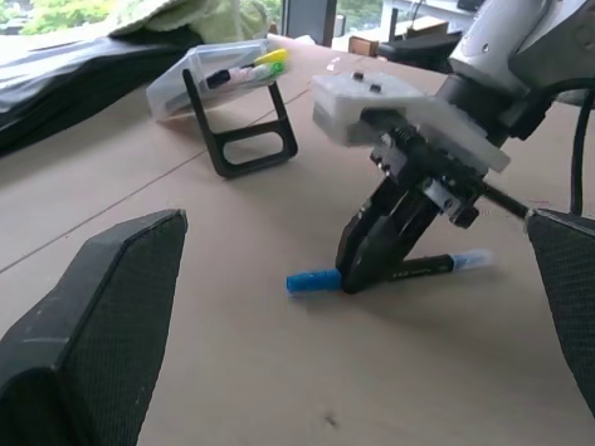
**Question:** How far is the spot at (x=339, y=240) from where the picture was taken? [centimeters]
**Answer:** Depth: 33.9 centimeters.

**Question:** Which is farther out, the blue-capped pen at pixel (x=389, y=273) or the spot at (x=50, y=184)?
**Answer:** The spot at (x=50, y=184) is the farther one.

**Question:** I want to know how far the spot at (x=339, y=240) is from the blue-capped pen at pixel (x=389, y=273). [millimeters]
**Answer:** It's about 51 millimeters.

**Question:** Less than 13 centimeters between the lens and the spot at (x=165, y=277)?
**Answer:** yes

